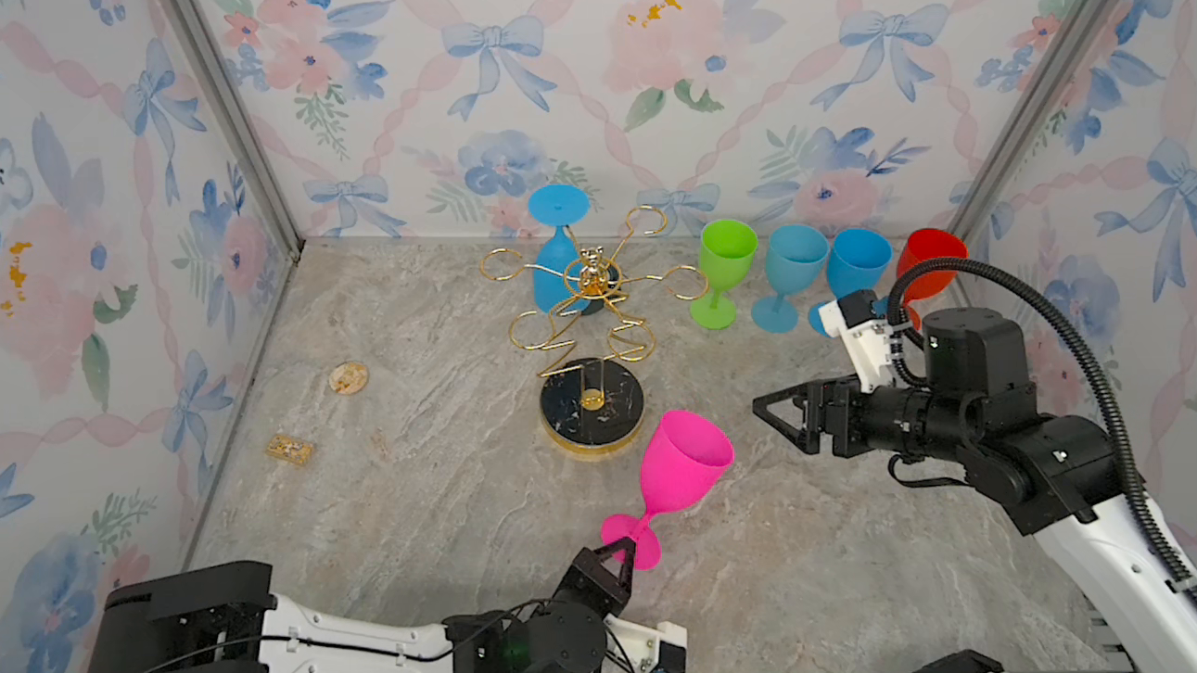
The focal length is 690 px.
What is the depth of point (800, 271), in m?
1.02
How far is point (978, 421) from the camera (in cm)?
52.5
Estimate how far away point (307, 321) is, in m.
1.13
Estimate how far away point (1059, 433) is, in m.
0.50
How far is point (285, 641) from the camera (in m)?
0.47
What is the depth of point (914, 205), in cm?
121.5
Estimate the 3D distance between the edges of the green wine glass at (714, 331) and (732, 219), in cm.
19.8
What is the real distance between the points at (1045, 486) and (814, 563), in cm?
46.1
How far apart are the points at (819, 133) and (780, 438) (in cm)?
48.8
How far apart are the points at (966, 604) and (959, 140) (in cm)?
69.7
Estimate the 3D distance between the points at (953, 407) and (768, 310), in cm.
58.0
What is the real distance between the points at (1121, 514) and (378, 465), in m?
0.82
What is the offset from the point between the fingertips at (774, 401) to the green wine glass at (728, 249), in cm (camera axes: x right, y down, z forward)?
1.6, -18.3, 30.3
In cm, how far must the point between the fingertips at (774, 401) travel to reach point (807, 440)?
9.3
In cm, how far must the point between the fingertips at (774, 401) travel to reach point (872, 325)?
13.1
